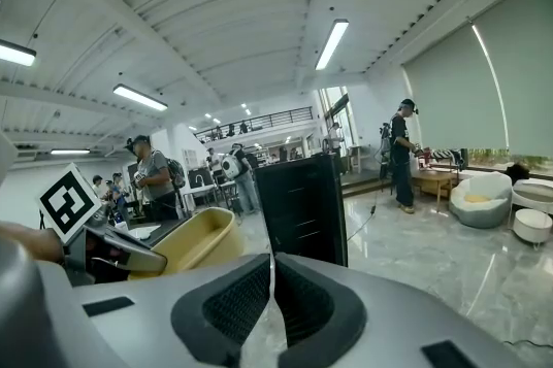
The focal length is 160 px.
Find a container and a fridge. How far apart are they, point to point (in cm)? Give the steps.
Container: pixel (188, 236), depth ~ 23.5 cm
Fridge: pixel (303, 203), depth ~ 88.0 cm
Offset across the image ~ 32.5 cm
Depth offset = 88.0 - 23.5 = 64.5 cm
Total distance = sqrt(offset across the image**2 + depth offset**2) = sqrt(32.5**2 + 64.5**2) = 72.2 cm
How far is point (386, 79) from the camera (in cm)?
272.9
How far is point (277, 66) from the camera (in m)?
2.681
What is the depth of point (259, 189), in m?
0.775
